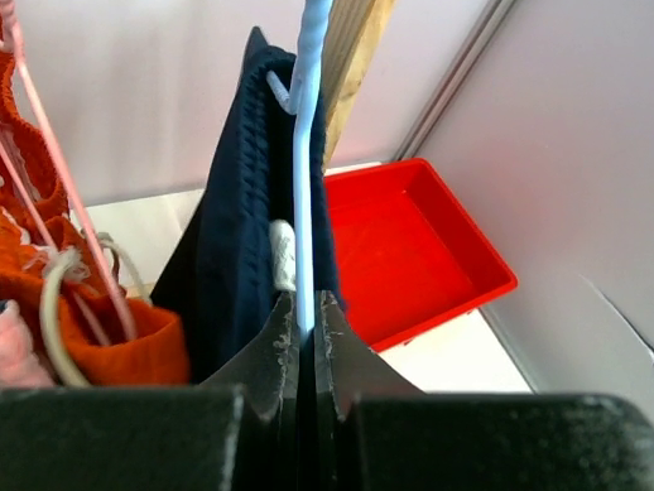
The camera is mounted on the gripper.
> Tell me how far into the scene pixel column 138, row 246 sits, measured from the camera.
Approximately 713 mm.
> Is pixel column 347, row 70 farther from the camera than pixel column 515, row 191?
No.
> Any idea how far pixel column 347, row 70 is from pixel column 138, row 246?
The distance is about 525 mm.
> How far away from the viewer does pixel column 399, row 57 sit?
About 774 mm from the camera.
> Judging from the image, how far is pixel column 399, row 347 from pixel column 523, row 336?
approx 264 mm
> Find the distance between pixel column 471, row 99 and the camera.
About 862 mm.
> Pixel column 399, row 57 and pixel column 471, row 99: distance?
Somewhere around 169 mm.
